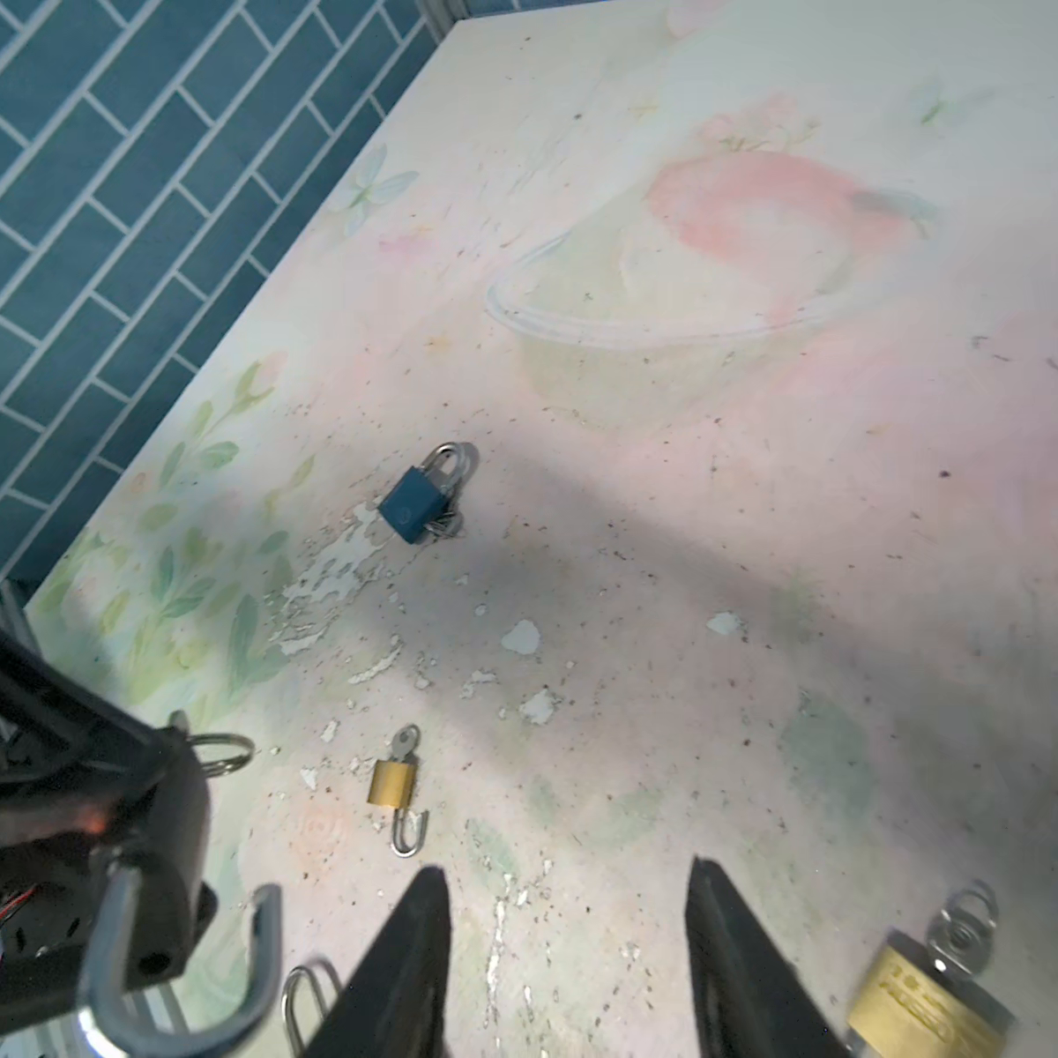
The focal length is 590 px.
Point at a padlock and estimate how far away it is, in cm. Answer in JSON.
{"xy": [416, 509], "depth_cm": 35.4}
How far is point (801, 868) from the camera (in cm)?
21.5
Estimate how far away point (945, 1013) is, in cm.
17.7
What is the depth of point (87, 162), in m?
0.519
